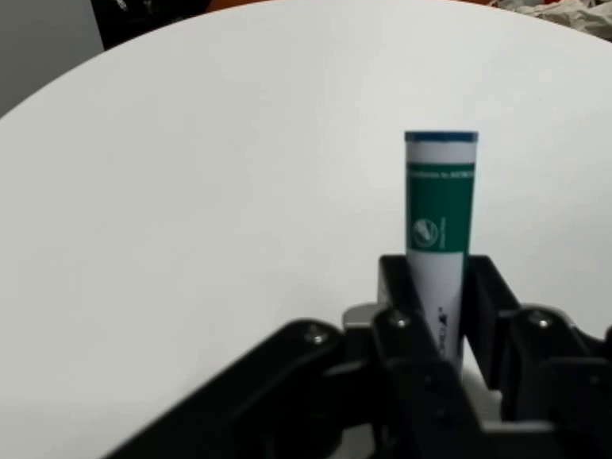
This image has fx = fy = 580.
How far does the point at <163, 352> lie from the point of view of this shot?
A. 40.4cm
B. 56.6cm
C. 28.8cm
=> C. 28.8cm
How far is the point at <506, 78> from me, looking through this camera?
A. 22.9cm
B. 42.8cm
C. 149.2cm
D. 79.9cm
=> B. 42.8cm
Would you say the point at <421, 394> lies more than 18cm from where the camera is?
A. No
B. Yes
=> A. No
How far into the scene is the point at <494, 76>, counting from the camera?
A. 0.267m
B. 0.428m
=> B. 0.428m
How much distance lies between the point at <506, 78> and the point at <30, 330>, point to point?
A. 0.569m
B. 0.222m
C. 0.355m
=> C. 0.355m
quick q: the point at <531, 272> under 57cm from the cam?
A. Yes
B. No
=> A. Yes
